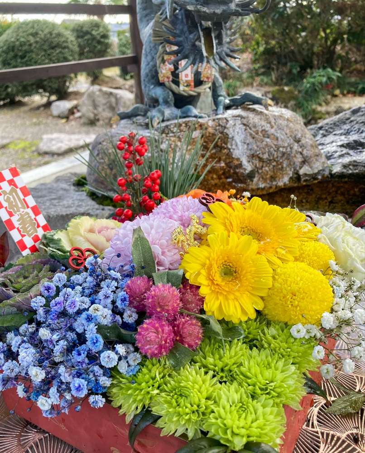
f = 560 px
(1) What's the green chrysanthemum at pixel (243, 418)'s width, in inches? Use a full sentence.
Solution: The width of the green chrysanthemum at pixel (243, 418) is 2.5 inches.
(2) real length of the red berry cluster at pixel (135, 180), in inches? Use a full sentence.
Solution: The real-world length of the red berry cluster at pixel (135, 180) comes to approximately 4.7 inches.
(3) What's the depth to the pink chrysanthemum at pixel (155, 239), in inches? Use a full sentence.
Solution: The depth at the pink chrysanthemum at pixel (155, 239) is 22.6 inches.
